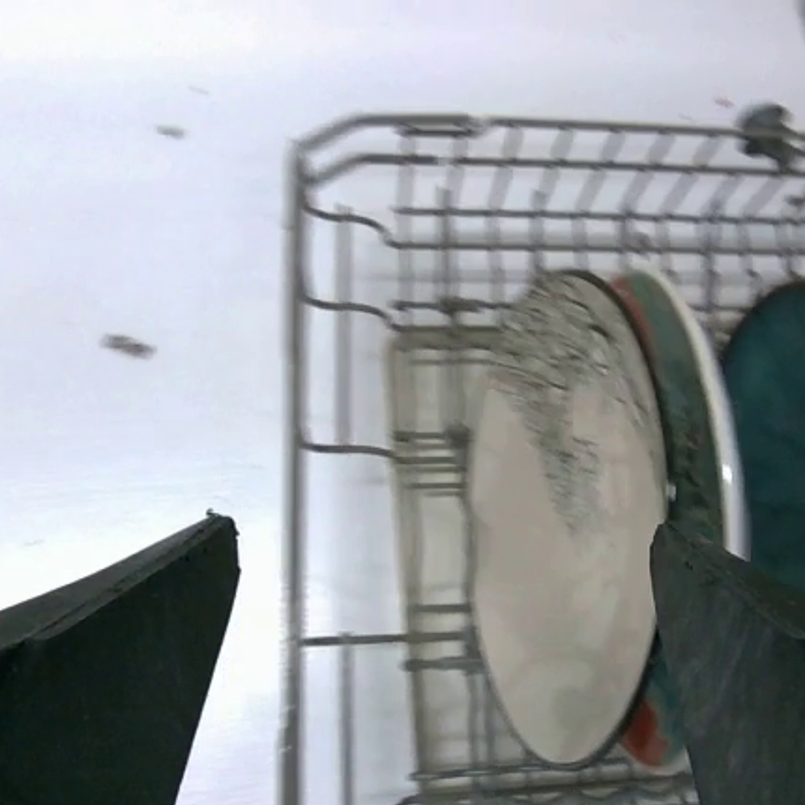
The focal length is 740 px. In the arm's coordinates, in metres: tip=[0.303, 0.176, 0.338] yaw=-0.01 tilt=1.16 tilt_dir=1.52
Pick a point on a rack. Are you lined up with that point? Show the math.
Rack: at (425, 216)
Going straight down, the gripper lands at: (421, 617)
Gap right in the image ≈ -0.002 m
Gap up in the image ≈ 0.286 m
Image right, in the arm's axes = (cos(yaw), sin(yaw)) = (cos(-0.01), sin(-0.01)) = (1.000, -0.010)
Image up, in the arm's axes = (-sin(yaw), cos(yaw)) = (0.010, 1.000)
Move = gap right · image right + gap up · image up = -0.002 · (1.000, -0.010) + 0.286 · (0.010, 1.000) = (0.001, 0.286) m
Target = tip + move = (0.303, 0.176) + (0.001, 0.286) = (0.304, 0.462) m
Length of the move = √(0.001² + 0.286²) = 0.286 m
Lined up (within 0.02 m)? 0.286 ≥ 0.02, so no
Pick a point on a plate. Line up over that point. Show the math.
Plate: at (568, 453)
Going straight down, the gripper lands at: (421, 617)
Gap right in the image ≈ 0.063 m
Gap up in the image ≈ 0.066 m
Image right, in the arm's axes = (cos(yaw), sin(yaw)) = (cos(-0.01), sin(-0.01)) = (1.000, -0.010)
Image up, in the arm's axes = (-sin(yaw), cos(yaw)) = (0.010, 1.000)
Move = gap right · image right + gap up · image up = 0.063 · (1.000, -0.010) + 0.066 · (0.010, 1.000) = (0.064, 0.065) m
Target = tip + move = (0.303, 0.176) + (0.064, 0.065) = (0.367, 0.241) m
Length of the move = √(0.064² + 0.065²) = 0.091 m
Lined up before the move (within 0.02 m)? 0.091 ≥ 0.02, so no
